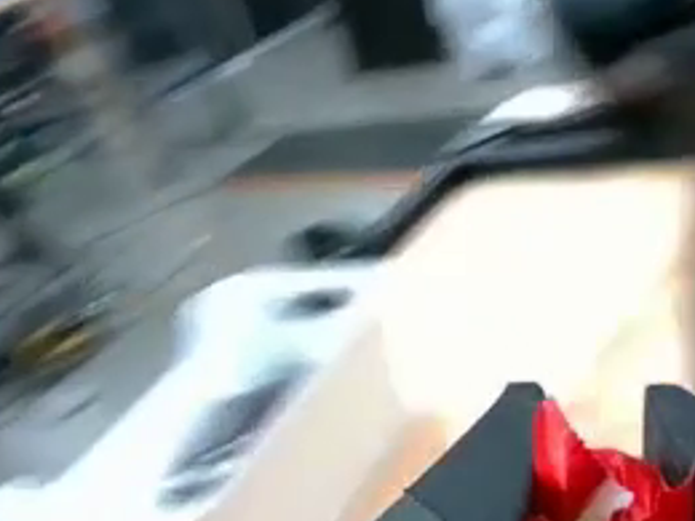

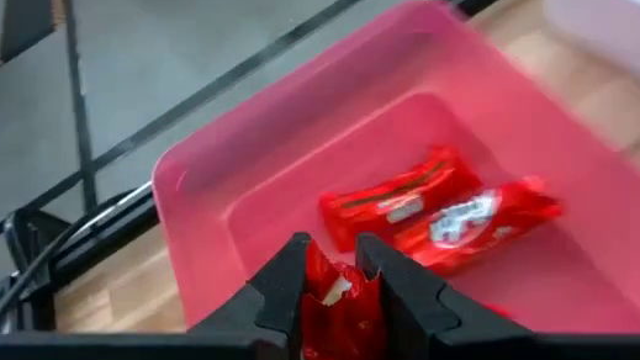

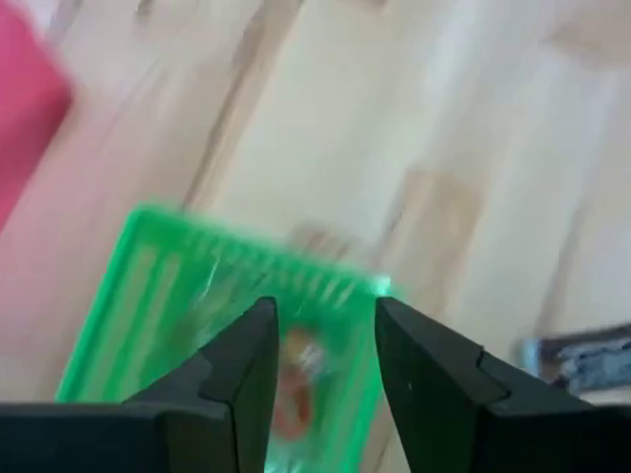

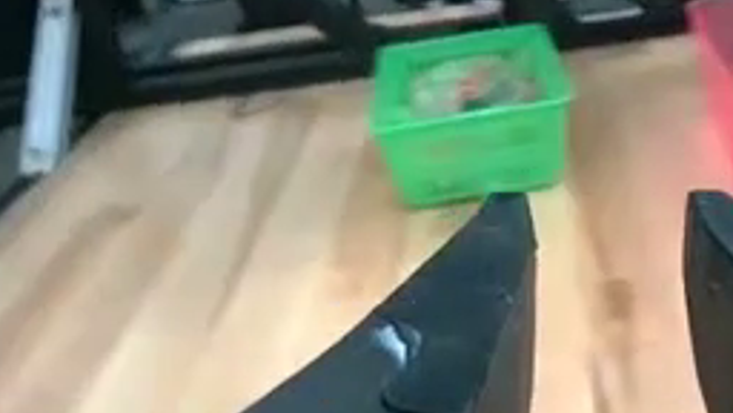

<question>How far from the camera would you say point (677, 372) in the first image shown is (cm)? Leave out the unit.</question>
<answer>41.9</answer>
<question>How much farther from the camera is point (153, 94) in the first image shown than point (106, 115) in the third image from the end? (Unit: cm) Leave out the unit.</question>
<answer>289.1</answer>
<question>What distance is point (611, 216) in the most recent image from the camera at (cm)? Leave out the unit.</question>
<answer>48.2</answer>
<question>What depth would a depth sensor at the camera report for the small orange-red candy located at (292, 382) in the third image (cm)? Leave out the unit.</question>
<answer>18.8</answer>
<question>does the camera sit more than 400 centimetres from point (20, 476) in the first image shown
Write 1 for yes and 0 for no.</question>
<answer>0</answer>
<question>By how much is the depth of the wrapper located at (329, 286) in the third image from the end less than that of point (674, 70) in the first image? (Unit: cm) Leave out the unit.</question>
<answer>9.1</answer>
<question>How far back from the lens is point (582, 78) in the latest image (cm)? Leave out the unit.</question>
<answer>67.6</answer>
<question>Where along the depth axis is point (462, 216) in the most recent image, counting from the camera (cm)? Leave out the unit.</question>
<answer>51.9</answer>
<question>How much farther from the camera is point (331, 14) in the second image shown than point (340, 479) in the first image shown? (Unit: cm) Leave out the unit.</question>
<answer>117.3</answer>
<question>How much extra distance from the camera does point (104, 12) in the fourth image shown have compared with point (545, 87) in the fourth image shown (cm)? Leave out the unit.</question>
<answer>22.3</answer>
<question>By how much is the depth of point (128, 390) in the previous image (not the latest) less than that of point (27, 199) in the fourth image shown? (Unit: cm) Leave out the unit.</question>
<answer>49.1</answer>
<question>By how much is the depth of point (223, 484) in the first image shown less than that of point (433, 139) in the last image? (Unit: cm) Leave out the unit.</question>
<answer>14.9</answer>
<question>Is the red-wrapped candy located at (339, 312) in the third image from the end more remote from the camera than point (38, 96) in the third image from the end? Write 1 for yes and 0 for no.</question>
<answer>0</answer>
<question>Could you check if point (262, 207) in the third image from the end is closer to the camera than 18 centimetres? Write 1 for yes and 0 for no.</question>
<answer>0</answer>
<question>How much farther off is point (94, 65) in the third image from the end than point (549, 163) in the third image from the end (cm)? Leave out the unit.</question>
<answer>176.8</answer>
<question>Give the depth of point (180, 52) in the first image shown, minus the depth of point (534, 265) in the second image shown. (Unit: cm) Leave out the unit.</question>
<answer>446.7</answer>
